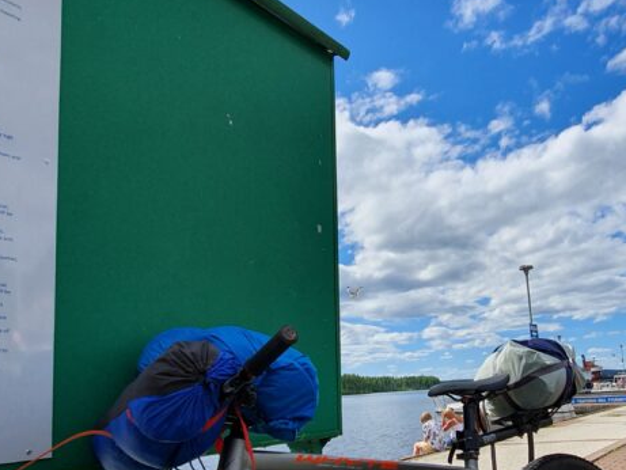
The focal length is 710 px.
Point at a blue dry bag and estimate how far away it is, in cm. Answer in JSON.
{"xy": [194, 398], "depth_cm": 116.0}
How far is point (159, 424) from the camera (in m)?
1.146
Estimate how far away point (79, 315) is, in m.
1.486
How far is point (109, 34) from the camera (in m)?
1.607
